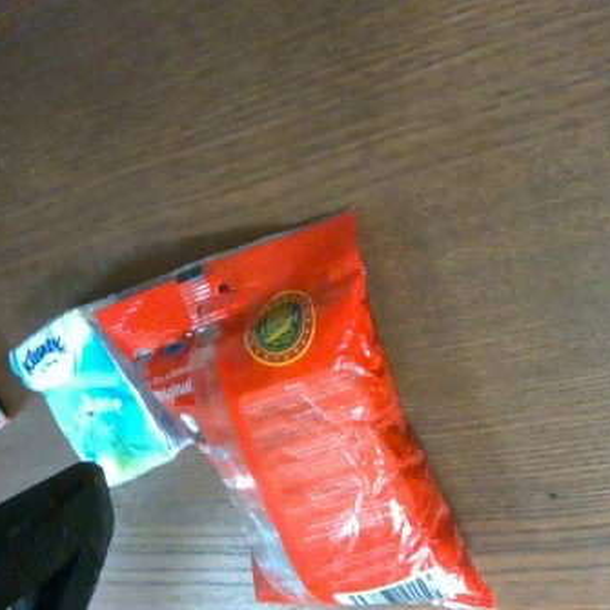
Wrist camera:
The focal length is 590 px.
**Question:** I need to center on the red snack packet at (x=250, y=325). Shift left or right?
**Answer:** Left

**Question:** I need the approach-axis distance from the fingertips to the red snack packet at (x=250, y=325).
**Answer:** 11.9 centimeters

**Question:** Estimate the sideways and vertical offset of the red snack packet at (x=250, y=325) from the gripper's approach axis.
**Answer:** 5.3 centimeters left, then 3.4 centimeters down

